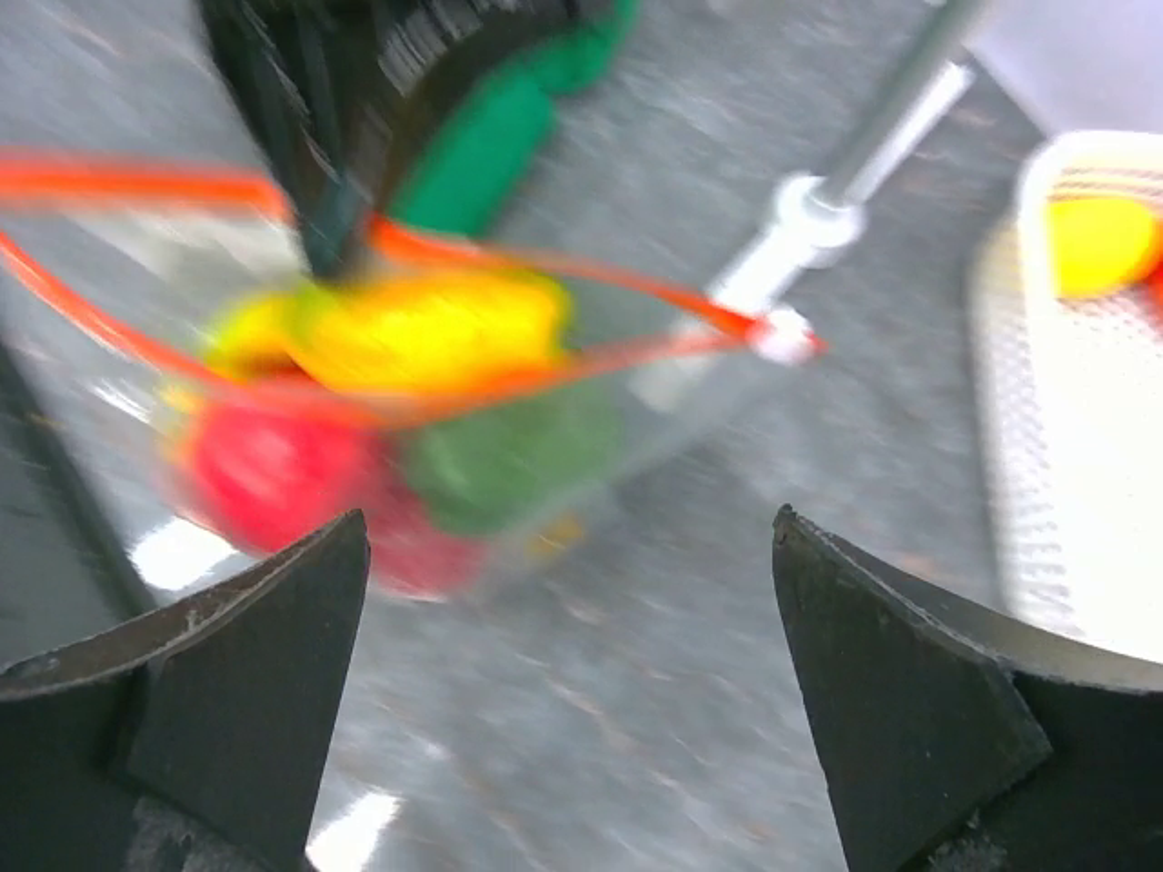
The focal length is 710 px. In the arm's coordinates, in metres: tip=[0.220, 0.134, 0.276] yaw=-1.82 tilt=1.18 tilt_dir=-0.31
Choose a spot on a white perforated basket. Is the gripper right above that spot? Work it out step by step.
White perforated basket: at (1043, 349)
Going straight down, the gripper lands at: (503, 617)
Error right in the picture ~ 0.303 m
Error up in the picture ~ 0.146 m
Picture right, in the arm's axes = (cos(yaw), sin(yaw)) = (cos(-1.82), sin(-1.82)) = (-0.247, -0.969)
Picture up, in the arm's axes = (-sin(yaw), cos(yaw)) = (0.969, -0.247)
Move = error right * picture right + error up * picture up = 0.303 * (-0.247, -0.969) + 0.146 * (0.969, -0.247) = (0.067, -0.330) m
New position = tip + move = (0.220, 0.134) + (0.067, -0.330) = (0.287, -0.196) m
Distance to move = sqrt(0.067**2 + (-0.330)**2) = 0.337 m
Lined up (within 0.02 m)? 0.337 >= 0.02, so no
